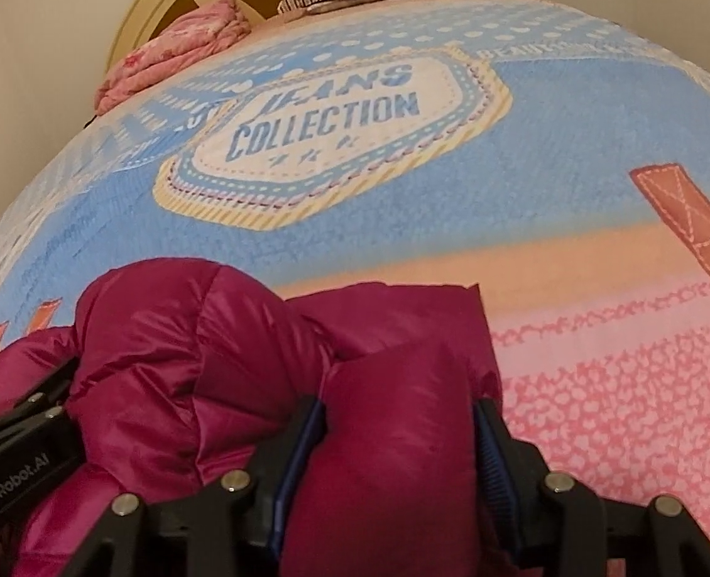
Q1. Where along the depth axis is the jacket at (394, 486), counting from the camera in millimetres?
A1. around 78 millimeters

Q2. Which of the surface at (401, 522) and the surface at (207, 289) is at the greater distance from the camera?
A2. the surface at (207, 289)

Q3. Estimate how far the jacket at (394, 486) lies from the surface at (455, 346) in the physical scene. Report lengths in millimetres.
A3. around 55 millimeters

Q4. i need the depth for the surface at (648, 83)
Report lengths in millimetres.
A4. around 255 millimeters

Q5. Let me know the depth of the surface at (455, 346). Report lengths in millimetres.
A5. around 120 millimeters

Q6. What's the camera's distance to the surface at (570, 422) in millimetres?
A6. around 104 millimeters

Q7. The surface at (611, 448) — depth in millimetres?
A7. around 93 millimeters

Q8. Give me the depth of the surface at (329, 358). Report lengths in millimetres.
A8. around 121 millimeters

